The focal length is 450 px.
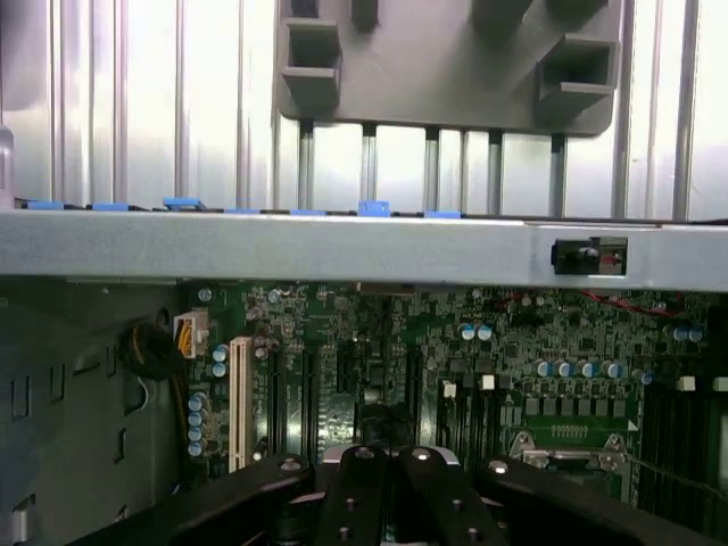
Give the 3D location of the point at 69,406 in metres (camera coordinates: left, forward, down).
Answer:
(0.115, 0.174, 0.050)

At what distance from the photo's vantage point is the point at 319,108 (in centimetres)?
27.4

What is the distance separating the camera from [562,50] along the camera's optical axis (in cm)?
24.3

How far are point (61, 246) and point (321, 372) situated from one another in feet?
0.571

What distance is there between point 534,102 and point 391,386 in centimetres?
19.4

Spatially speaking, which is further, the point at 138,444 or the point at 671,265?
the point at 138,444

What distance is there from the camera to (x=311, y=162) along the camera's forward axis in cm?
28.2

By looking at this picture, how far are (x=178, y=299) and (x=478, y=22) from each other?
0.813 feet

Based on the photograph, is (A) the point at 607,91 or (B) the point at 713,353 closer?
(A) the point at 607,91

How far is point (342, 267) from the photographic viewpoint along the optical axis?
4.51 inches

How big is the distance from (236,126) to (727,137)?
12.18 inches

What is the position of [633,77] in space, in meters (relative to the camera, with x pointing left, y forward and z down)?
(-0.170, 0.279, -0.126)

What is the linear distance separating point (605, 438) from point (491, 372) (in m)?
0.081

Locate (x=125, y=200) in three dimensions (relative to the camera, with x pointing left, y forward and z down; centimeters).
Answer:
(14.9, 28.0, -4.9)

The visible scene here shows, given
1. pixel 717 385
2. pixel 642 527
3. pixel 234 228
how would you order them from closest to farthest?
pixel 642 527 → pixel 234 228 → pixel 717 385

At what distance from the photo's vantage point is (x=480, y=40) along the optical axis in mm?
273

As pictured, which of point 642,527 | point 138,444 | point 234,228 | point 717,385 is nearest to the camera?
point 642,527

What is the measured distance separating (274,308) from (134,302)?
77 mm

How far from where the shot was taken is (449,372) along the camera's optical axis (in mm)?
266

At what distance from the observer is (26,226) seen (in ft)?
0.375

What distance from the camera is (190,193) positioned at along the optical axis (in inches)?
11.02

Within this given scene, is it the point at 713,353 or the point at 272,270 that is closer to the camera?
the point at 272,270

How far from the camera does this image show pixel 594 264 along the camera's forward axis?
0.378 ft
